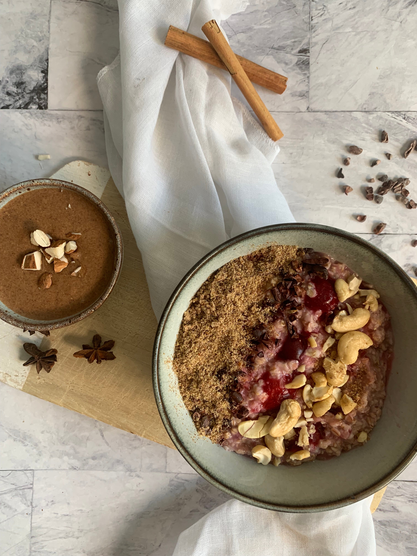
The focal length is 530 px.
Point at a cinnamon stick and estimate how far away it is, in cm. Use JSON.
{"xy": [214, 59], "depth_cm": 35.0}
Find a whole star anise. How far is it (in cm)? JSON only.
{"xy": [97, 350], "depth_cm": 35.2}
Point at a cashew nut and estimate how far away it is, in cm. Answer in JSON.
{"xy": [351, 321], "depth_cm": 30.3}
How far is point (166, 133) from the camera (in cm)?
35.9
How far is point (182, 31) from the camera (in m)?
0.343
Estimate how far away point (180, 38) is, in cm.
34.3
